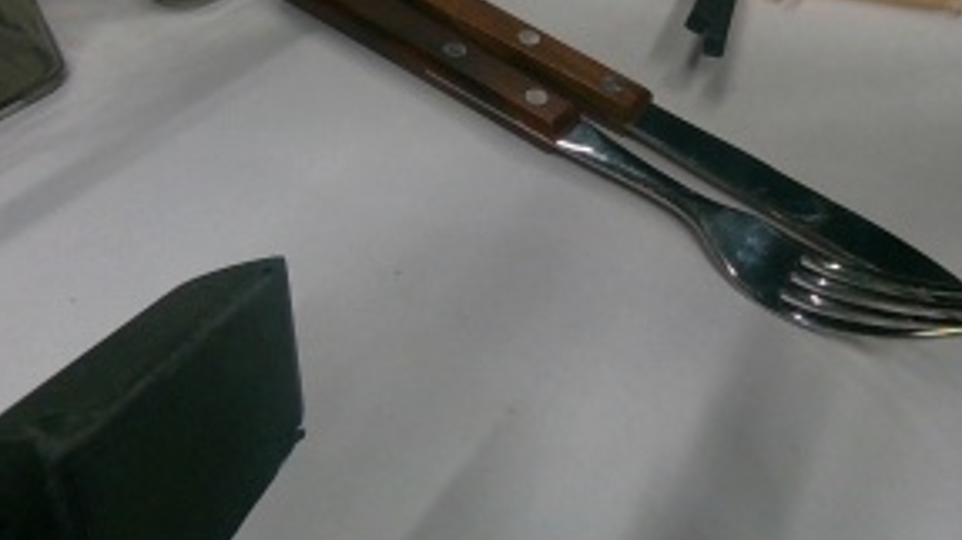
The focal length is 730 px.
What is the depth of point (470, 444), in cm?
13.7
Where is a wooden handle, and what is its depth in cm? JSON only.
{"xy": [440, 55], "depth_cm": 19.2}
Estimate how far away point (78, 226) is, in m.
0.15
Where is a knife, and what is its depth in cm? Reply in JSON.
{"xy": [615, 98], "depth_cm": 19.0}
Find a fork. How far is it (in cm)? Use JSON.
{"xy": [765, 263], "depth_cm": 17.0}
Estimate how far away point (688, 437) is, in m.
0.14
